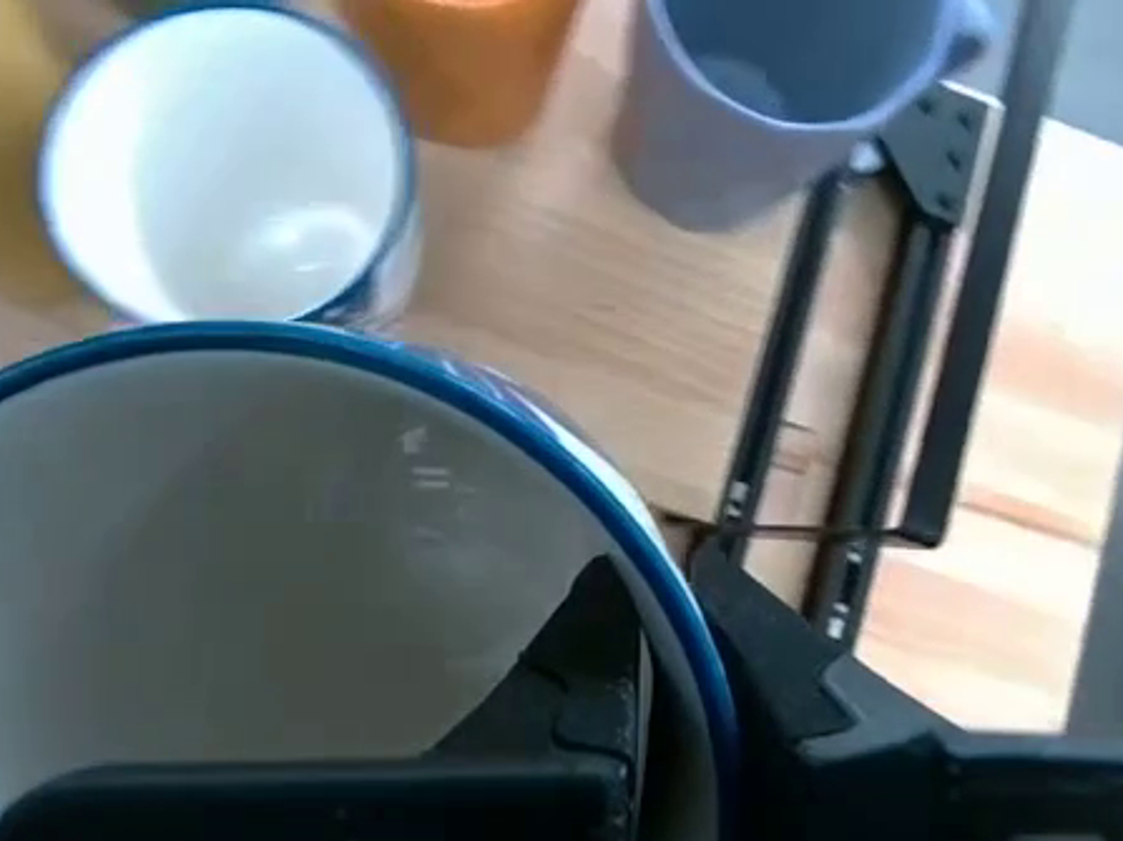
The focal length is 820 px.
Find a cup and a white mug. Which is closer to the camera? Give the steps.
Cup: at (227, 151), depth ≈ 23.4 cm
White mug: at (217, 543), depth ≈ 12.1 cm
Comparison: 12.1 < 23.4
Answer: white mug
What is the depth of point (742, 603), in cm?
8.8
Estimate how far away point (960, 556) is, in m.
0.36
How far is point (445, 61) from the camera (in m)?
0.24
